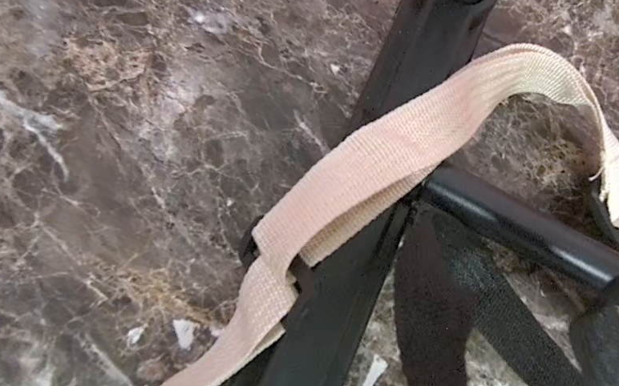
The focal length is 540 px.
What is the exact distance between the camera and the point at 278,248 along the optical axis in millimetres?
192

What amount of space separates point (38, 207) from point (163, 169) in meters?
0.043

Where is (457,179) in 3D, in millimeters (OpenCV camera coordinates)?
(59, -5, 205)

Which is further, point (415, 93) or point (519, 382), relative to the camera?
point (519, 382)

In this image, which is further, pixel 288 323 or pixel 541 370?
pixel 541 370

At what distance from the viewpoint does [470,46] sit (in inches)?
8.50

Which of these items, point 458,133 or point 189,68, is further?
point 189,68

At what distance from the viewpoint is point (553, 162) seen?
241 mm

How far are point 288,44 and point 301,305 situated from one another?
0.360ft

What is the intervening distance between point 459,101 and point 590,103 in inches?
2.72

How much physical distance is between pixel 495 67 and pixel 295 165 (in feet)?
0.303

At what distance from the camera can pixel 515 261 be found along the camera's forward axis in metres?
0.233

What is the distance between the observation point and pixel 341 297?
190mm

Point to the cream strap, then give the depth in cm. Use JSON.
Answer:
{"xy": [422, 139], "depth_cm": 20.1}

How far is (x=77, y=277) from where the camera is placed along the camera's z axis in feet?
0.733

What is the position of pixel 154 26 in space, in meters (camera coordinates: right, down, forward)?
(-0.062, -0.066, 0.238)

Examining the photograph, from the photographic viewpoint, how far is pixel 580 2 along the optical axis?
25.4 centimetres

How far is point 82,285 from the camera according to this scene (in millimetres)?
223
